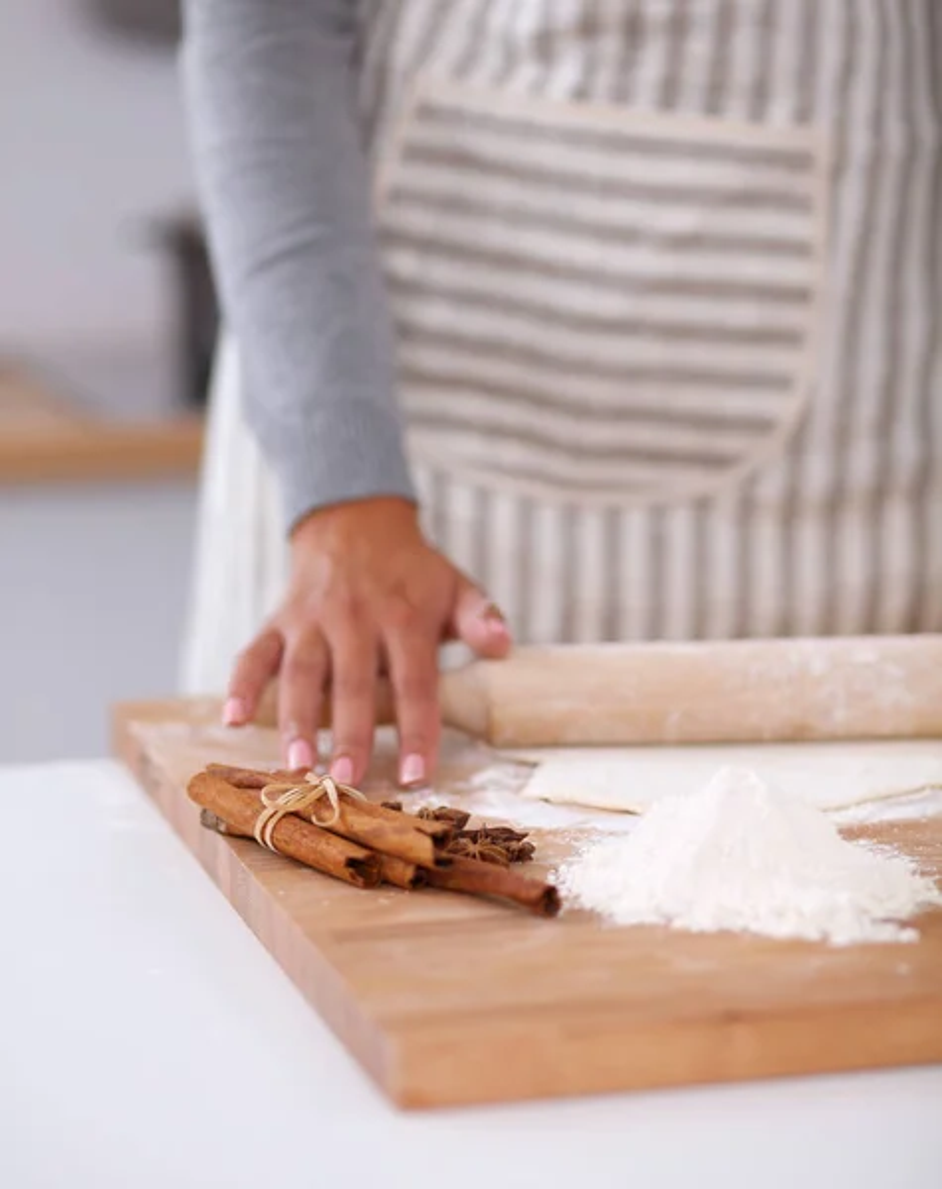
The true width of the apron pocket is 21 cm.
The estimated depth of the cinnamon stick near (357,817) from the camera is 88 cm.
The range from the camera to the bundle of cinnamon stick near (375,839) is 87 cm.
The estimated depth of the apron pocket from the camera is 125 cm.
